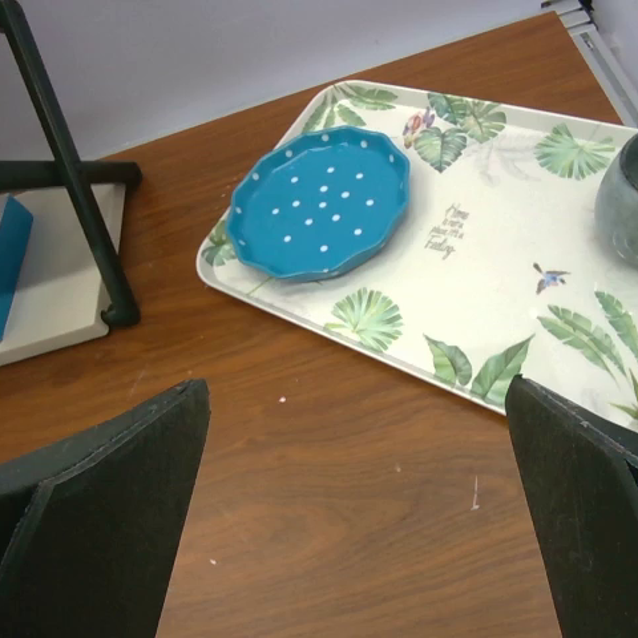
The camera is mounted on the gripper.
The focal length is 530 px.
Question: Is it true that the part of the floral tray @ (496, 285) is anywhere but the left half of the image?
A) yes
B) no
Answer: A

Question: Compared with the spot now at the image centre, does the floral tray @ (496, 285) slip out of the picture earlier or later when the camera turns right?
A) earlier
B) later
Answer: B

